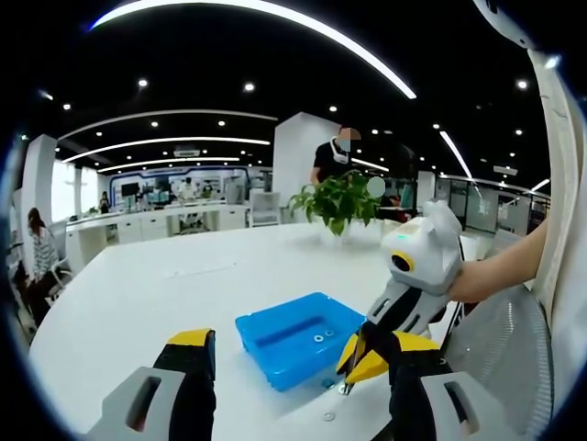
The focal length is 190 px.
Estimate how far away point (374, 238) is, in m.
1.034
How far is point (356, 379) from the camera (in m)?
0.153
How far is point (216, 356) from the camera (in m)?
0.234
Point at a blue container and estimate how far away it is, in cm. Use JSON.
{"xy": [294, 339], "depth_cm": 28.7}
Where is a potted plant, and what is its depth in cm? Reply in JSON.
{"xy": [341, 199], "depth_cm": 72.6}
